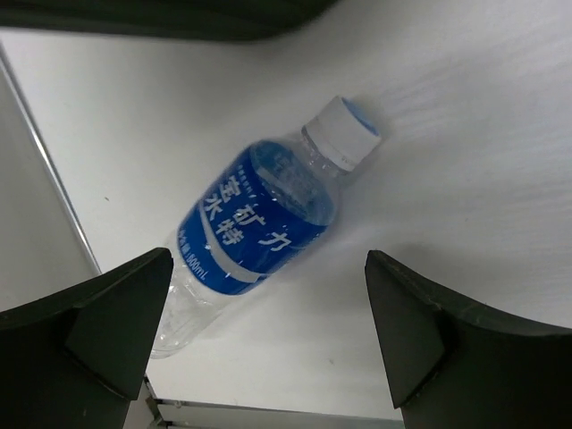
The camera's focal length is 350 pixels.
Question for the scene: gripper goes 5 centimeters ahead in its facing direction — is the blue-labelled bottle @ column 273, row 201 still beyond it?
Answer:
no
